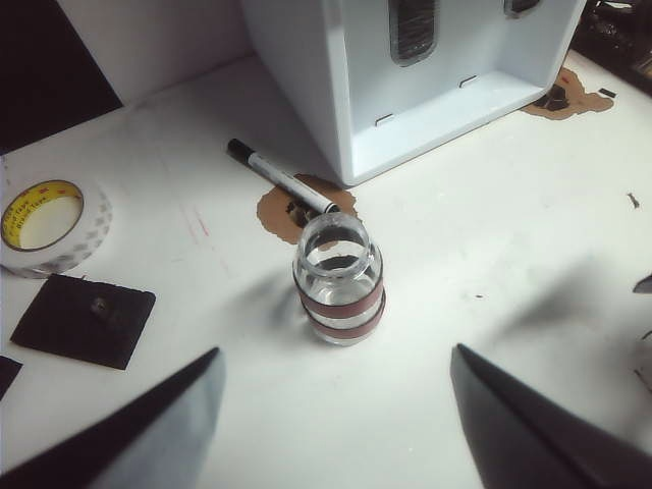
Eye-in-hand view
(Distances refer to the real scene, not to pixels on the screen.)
pixel (x=548, y=209) / pixel (x=614, y=64) distance - 206 millimeters.
depth to pixel (x=614, y=64) - 500 millimeters.
nearer of pixel (x=462, y=259) and pixel (x=336, y=229) - Pixel (x=336, y=229).
distance between pixel (x=336, y=229) and pixel (x=482, y=374) - 208 millimeters.
more remote of pixel (x=19, y=183) and pixel (x=611, y=339) - Pixel (x=19, y=183).
pixel (x=482, y=374) depth value - 90 millimeters.
pixel (x=462, y=259) → pixel (x=611, y=339) length - 130 millimeters.
